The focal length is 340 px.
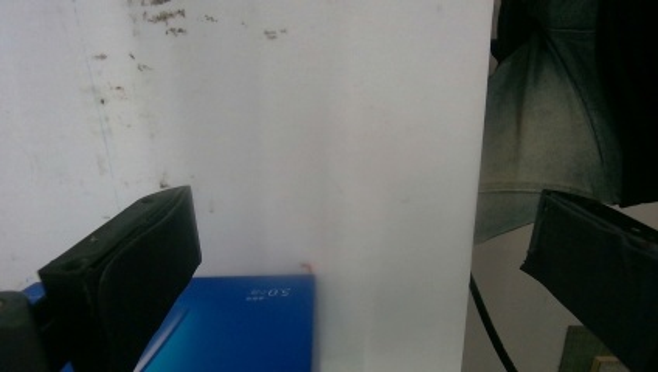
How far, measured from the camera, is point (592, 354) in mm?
1139

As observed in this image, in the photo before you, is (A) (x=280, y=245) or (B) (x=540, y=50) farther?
(B) (x=540, y=50)

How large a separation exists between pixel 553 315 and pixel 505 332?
0.164 metres

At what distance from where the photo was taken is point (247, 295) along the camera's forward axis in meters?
0.265

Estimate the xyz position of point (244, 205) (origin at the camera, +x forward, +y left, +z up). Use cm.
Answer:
(27.8, 7.0, -1.6)

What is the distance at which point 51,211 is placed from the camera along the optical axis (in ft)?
0.904

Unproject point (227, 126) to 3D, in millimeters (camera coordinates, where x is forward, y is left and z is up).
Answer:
(261, 79, 47)

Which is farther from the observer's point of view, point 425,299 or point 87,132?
point 425,299

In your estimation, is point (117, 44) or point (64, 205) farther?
point (64, 205)

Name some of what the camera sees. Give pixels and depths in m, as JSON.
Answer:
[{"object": "blue box", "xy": [241, 326], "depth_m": 0.230}]

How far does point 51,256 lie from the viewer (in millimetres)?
286

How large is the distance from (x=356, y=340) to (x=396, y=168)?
168 millimetres

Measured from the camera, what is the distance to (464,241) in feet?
0.959

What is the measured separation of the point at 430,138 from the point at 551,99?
228 millimetres

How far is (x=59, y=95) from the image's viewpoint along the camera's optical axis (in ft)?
0.825

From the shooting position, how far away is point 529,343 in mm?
1124

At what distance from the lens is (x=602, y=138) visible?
37.2 centimetres

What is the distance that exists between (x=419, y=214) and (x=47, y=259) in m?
0.321
